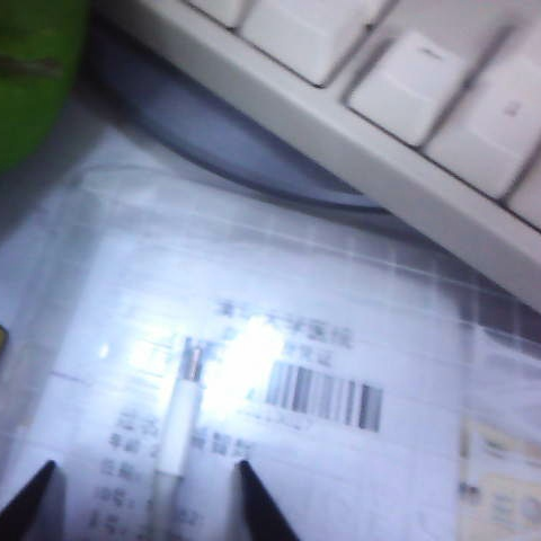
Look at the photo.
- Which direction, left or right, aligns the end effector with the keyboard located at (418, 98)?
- My answer: right.
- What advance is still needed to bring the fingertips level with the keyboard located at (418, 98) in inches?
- About 2.0 in.
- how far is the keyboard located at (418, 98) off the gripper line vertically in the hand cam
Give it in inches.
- Jog 2.2 in up.
